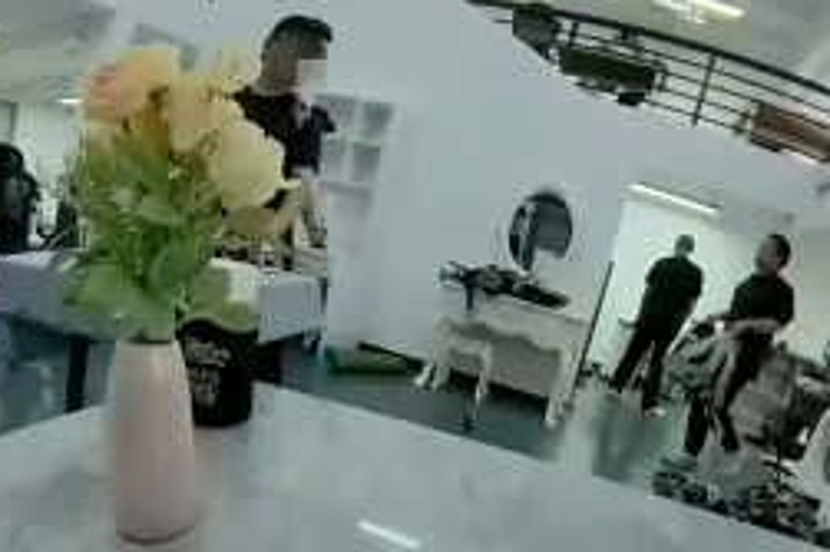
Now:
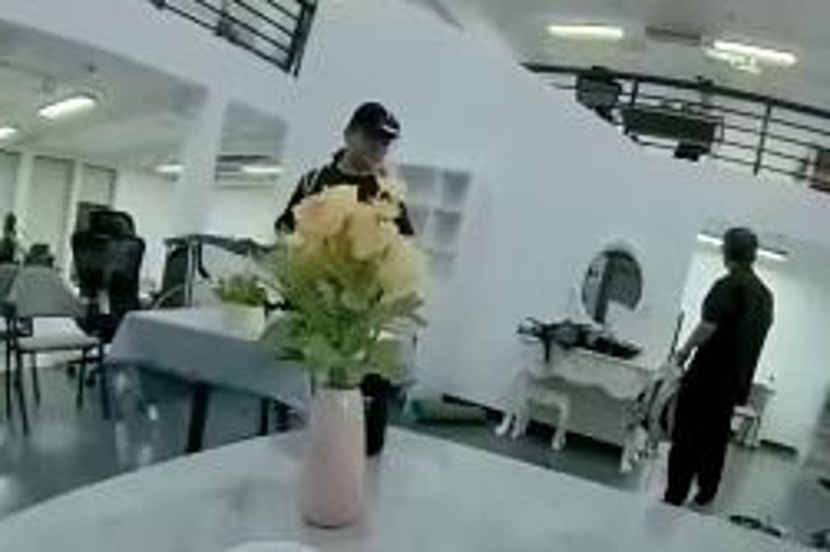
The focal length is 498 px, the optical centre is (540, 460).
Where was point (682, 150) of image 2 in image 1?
[622, 95]
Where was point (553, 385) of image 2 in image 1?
[476, 333]
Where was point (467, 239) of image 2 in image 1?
[387, 176]
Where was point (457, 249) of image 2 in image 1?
[376, 186]
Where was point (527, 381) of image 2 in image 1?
[448, 329]
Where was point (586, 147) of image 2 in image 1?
[521, 85]
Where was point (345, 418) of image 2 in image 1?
[161, 383]
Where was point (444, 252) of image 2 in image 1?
[361, 189]
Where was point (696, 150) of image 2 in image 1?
[634, 96]
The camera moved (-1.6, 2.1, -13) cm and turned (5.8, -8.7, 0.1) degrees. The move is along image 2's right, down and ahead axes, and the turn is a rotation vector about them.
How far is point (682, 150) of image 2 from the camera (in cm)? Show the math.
Same point in image 1: (622, 95)
Lens distortion: too large to triangulate
Estimated depth: about 496.4 cm
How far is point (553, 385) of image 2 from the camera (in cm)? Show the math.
Same point in image 1: (476, 333)
Lens distortion: small
With the camera's turn undone = (476, 333) rotated by (-5.8, 8.7, -0.1) degrees = (552, 386)
Shift in x = 552 - 553 = -1 px, too small to triangulate
Estimated depth: about 354.6 cm
